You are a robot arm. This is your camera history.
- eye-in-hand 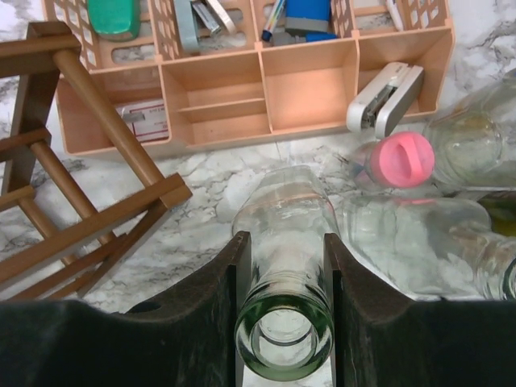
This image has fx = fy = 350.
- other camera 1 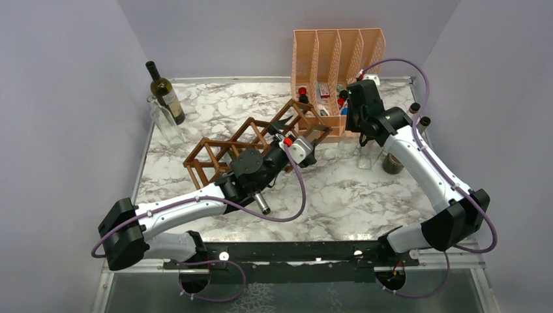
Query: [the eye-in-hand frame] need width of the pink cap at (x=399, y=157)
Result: about 4.6 centimetres
